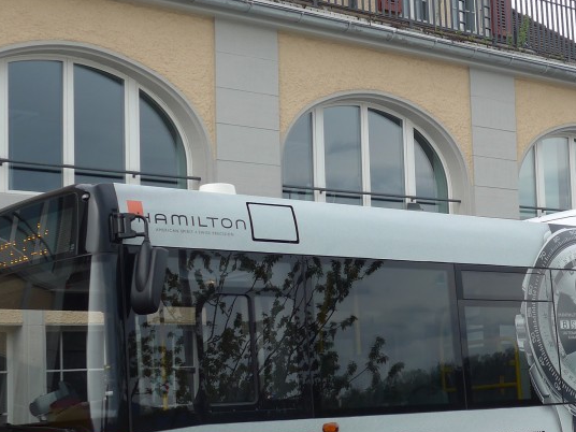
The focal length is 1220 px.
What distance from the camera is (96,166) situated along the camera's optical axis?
13.5m

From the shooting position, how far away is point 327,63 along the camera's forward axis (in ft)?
50.4

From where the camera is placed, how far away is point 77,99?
13532 mm

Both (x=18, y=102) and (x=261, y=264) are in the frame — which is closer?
(x=261, y=264)

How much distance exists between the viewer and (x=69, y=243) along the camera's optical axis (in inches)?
299

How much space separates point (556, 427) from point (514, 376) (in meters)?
0.59

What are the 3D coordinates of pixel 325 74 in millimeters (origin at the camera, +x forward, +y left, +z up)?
(15301, -468, 1768)

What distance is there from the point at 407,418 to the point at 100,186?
2.82 metres

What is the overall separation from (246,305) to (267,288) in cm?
22

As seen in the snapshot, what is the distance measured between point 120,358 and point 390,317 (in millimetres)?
2238

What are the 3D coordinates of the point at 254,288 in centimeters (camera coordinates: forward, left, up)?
(812, 22, -48)

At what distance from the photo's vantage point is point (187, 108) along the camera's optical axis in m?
14.0

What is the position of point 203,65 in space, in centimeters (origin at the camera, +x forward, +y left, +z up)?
(1428, 96, 174)

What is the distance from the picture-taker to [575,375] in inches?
389

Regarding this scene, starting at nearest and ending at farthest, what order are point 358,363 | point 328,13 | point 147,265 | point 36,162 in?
point 147,265, point 358,363, point 36,162, point 328,13

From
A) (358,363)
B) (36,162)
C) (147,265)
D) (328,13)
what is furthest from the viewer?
(328,13)

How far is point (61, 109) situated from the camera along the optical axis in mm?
13396

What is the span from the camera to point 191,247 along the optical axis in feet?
25.8

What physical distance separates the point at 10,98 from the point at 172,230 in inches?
230

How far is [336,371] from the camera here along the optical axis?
331 inches

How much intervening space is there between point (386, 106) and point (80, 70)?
14.2 ft

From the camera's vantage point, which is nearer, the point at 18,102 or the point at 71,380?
the point at 71,380
